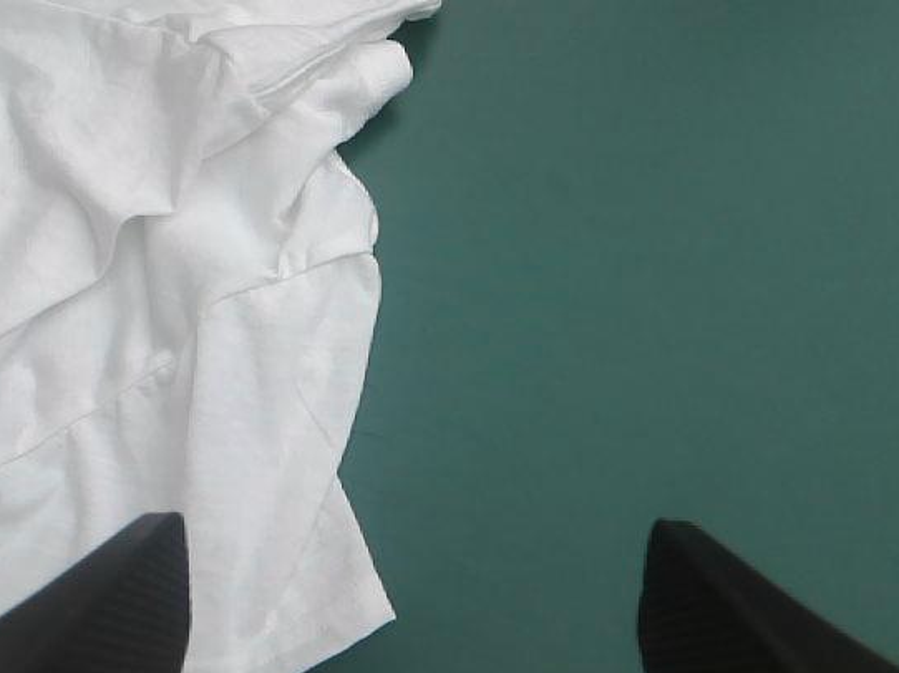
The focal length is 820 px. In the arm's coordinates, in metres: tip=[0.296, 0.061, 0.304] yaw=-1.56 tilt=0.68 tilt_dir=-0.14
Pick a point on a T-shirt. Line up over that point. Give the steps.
T-shirt: at (130, 249)
Where the gripper would land: (338, 605)
Offset right in the image ≈ -0.098 m
Offset up in the image ≈ 0.146 m
Image right, in the arm's axes = (cos(yaw), sin(yaw)) = (cos(-1.56), sin(-1.56)) = (0.011, -1.000)
Image up, in the arm's axes = (-sin(yaw), cos(yaw)) = (1.000, 0.011)
Move = offset right * image right + offset up * image up = -0.098 * (0.011, -1.000) + 0.146 * (1.000, 0.011) = (0.145, 0.100) m
Goal = tip + move = (0.296, 0.061) + (0.145, 0.100) = (0.441, 0.161) m
Length of the move = sqrt(0.145^2 + 0.100^2) = 0.176 m
Lined up before the move (within 0.02 m)? 0.176 >= 0.02, so no
